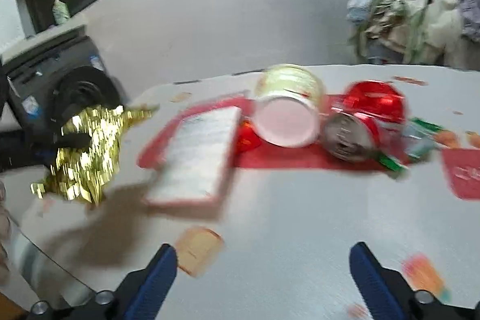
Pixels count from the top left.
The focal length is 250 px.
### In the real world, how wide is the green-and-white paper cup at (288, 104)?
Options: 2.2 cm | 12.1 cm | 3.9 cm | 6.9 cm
6.9 cm

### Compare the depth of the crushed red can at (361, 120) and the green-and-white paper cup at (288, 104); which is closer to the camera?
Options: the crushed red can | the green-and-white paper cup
the crushed red can

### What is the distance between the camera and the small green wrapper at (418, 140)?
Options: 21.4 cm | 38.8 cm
21.4 cm

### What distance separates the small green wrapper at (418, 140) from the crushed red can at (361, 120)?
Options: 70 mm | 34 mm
70 mm

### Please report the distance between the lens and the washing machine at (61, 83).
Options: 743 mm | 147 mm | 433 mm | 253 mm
743 mm

